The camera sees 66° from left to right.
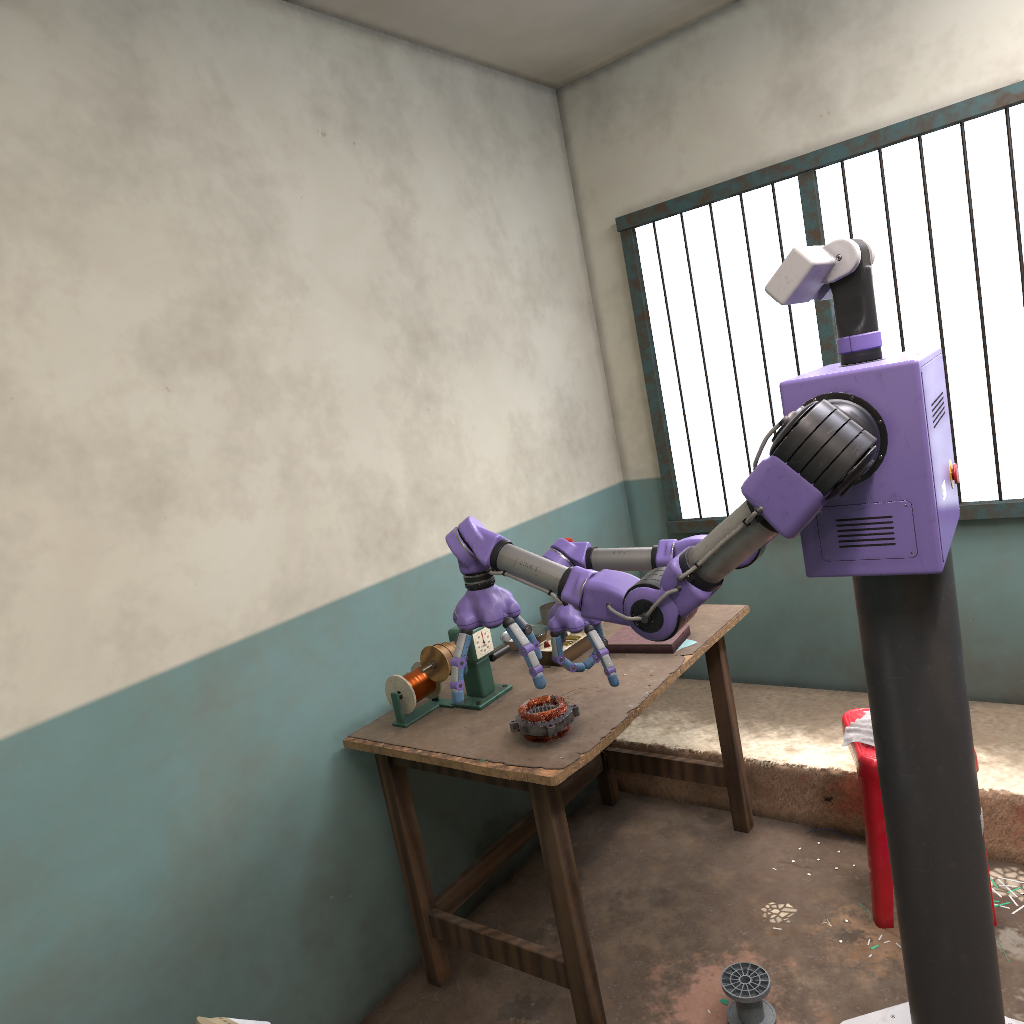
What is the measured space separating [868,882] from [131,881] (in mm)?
1837

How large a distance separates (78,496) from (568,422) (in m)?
1.744

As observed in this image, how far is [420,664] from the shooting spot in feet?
6.690

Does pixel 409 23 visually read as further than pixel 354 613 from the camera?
Yes

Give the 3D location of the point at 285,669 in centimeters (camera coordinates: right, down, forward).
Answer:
(-54.2, 37.7, 189.0)

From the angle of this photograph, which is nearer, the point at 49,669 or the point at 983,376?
the point at 49,669

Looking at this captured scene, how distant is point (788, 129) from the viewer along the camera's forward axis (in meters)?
2.522

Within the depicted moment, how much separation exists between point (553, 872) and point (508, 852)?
0.664 metres

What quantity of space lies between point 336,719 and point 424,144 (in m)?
1.688

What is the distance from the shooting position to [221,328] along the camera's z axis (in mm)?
1812

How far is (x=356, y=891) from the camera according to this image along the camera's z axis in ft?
6.614

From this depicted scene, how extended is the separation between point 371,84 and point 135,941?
219.2 centimetres

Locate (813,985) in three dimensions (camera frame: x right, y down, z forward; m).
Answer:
(0.702, 1.103, 1.840)

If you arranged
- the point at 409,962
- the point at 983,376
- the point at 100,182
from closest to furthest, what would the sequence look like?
the point at 100,182
the point at 409,962
the point at 983,376

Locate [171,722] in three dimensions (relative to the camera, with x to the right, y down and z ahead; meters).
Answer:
(-0.717, 0.443, 1.664)

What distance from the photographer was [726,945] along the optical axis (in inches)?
79.39

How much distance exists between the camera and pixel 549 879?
1.720m

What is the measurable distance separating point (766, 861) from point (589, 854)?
0.542m

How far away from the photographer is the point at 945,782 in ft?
4.152

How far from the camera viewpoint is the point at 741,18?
2528 mm

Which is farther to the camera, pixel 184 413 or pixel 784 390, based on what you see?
pixel 184 413

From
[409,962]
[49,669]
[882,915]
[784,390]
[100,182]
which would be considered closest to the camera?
[784,390]

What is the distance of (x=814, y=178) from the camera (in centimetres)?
248.0
